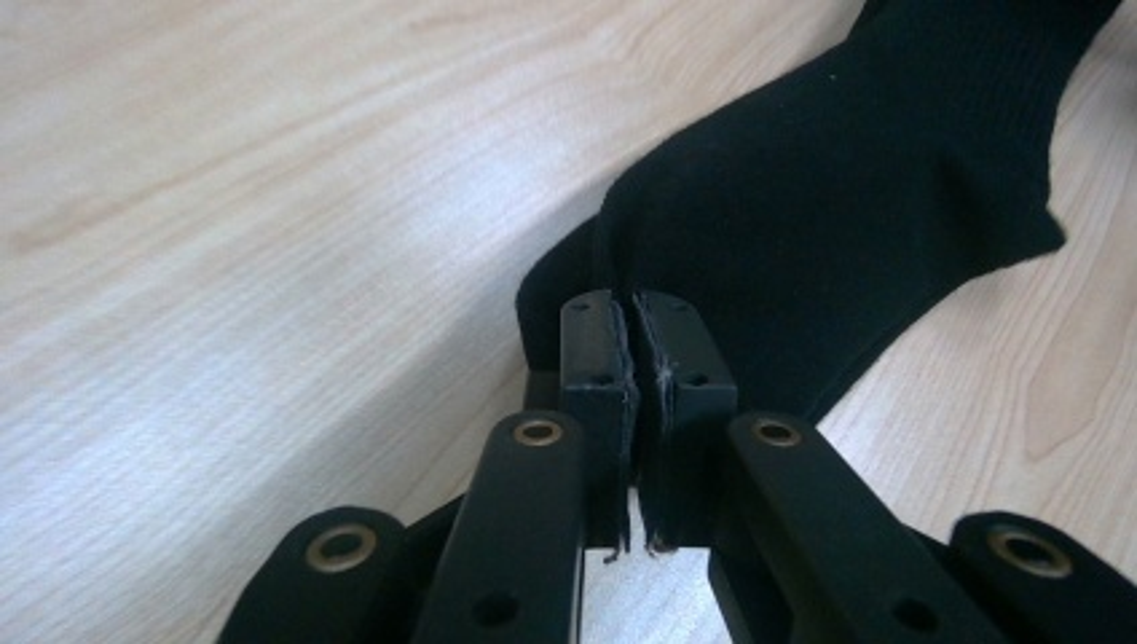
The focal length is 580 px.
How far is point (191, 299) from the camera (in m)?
0.138
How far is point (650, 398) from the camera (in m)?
0.087
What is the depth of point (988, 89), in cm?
20.9
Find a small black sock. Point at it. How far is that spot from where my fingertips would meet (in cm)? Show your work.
Where the fingertips would meet: at (618, 361), depth ≈ 11.4 cm
Small black sock: at (851, 191), depth ≈ 18.3 cm
Ahead = object depth − fingertip depth = 18.3 − 11.4 = 6.9 cm
Right of the fingertips ≈ 7.9 cm
Down from the fingertips ≈ -4.9 cm
Straight-line distance = √(ahead² + right² + down²) = √(6.9² + 7.9² + (-4.9)²) = 11.6 cm
